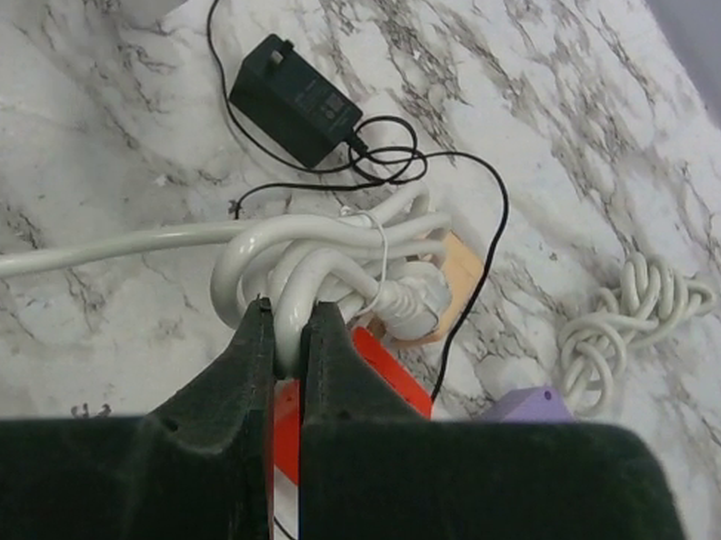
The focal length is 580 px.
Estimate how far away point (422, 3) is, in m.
0.463
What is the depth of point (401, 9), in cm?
45.2
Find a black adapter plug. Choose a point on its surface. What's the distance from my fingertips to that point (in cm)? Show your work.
Where the fingertips would meet: pixel (303, 315), depth ≈ 14.9 cm
Black adapter plug: pixel (307, 116), depth ≈ 34.0 cm
Ahead = object depth - fingertip depth = 34.0 - 14.9 = 19.1 cm
Right of the fingertips ≈ -0.5 cm
Down from the fingertips ≈ -9.2 cm
Distance = sqrt(ahead^2 + right^2 + down^2) = sqrt(19.1^2 + (-0.5)^2 + (-9.2)^2) = 21.2 cm
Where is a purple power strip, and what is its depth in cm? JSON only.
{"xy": [526, 404], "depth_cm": 35.6}
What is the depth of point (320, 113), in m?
0.343
